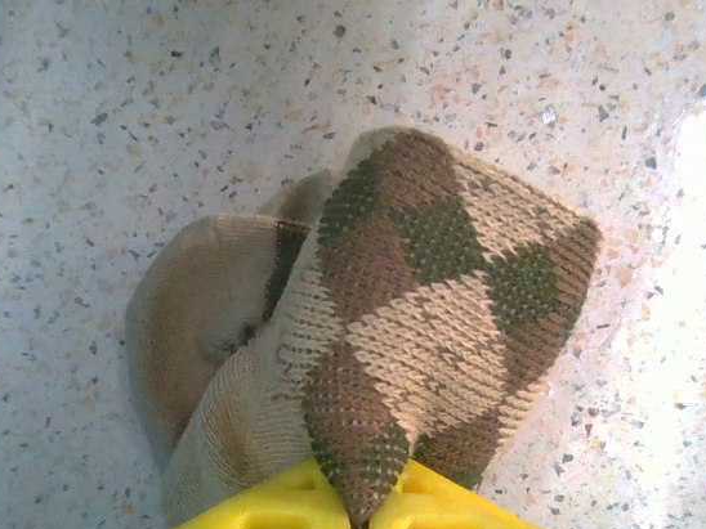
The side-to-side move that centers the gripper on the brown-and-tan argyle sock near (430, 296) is 1 centimetre right.
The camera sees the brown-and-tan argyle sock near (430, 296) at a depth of 8 centimetres.
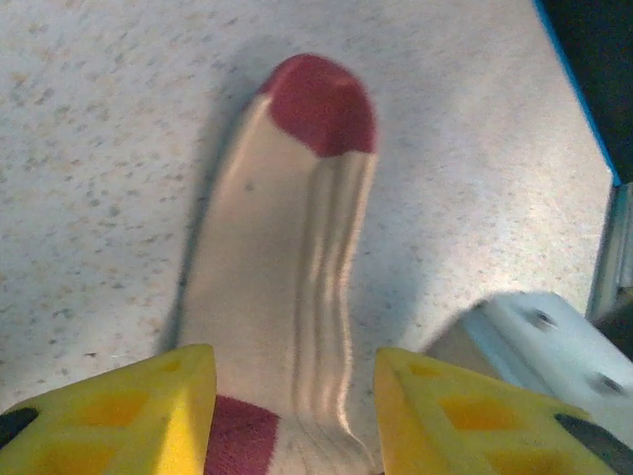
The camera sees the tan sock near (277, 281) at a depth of 18 centimetres.
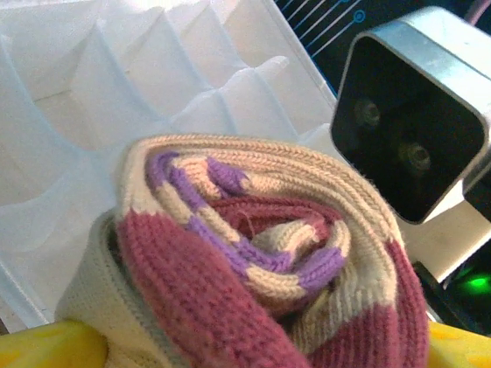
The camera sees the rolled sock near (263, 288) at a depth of 6 centimetres.
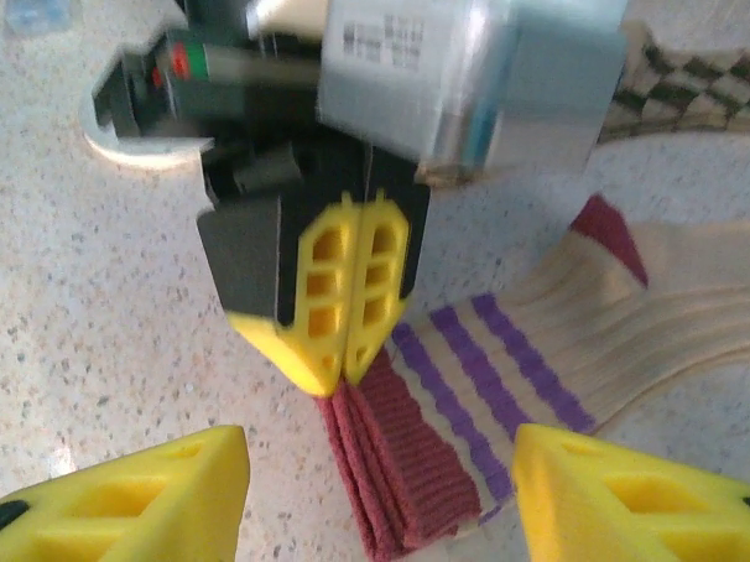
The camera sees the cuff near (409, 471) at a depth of 16 centimetres.
